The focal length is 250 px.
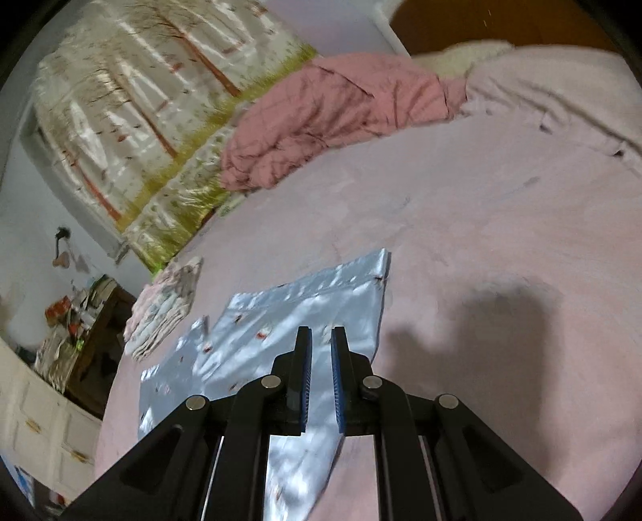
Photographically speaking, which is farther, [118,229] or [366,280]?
[118,229]

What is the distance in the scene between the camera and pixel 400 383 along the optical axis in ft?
0.582

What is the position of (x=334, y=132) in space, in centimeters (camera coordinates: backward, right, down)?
(-68.4, 4.0, -43.0)

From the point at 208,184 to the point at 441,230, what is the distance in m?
1.216

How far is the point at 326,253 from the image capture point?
1.202 feet

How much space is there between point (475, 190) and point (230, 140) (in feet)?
2.919

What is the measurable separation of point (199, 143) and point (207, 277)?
2.565 feet

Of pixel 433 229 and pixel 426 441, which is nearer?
pixel 426 441

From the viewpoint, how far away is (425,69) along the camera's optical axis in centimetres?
42.3

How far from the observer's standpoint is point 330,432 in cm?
17.4

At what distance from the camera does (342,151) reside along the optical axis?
0.643m

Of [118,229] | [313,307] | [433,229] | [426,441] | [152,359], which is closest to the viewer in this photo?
[426,441]

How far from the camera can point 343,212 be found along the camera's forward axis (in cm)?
41.4

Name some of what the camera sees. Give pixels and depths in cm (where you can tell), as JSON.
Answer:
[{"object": "pants", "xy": [281, 313], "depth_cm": 33.1}, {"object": "cluttered cabinet", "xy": [80, 333]}]

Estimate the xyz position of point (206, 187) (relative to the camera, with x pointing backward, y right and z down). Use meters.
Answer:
(-1.155, -0.602, -0.441)

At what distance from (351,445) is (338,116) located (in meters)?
0.775

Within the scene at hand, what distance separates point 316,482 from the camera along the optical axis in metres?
0.148

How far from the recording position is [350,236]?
0.356 meters
